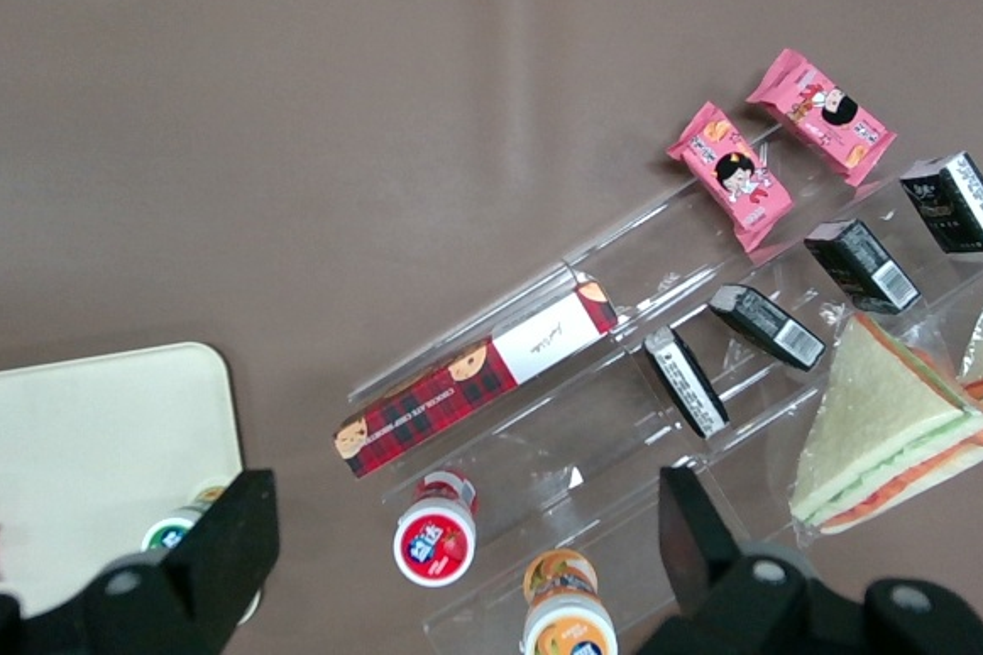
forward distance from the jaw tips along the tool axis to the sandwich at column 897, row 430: 21.7 centimetres
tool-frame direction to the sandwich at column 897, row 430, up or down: down
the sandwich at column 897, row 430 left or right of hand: right
